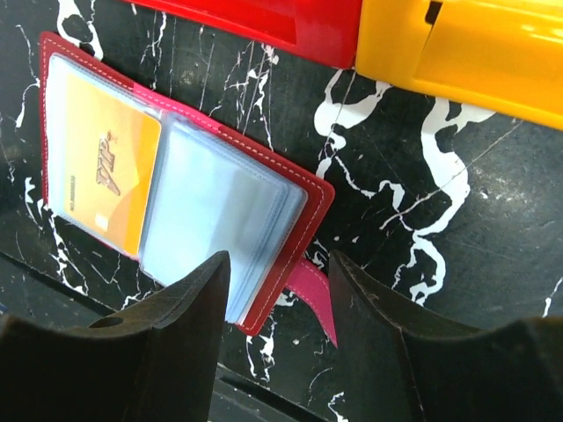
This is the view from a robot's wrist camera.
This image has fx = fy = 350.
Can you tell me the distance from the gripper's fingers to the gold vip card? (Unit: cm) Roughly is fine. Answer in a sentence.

Right now, the gold vip card is 10 centimeters from the gripper tips.

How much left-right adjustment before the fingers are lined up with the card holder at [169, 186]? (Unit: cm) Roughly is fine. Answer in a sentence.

The off-center distance of the card holder at [169, 186] from the gripper centerline is 5 centimeters to the left.

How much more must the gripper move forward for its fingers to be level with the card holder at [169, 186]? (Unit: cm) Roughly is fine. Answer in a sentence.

Ignoring sideways offset, the card holder at [169, 186] is ahead of the fingertips along the gripper's axis by 3 centimeters.

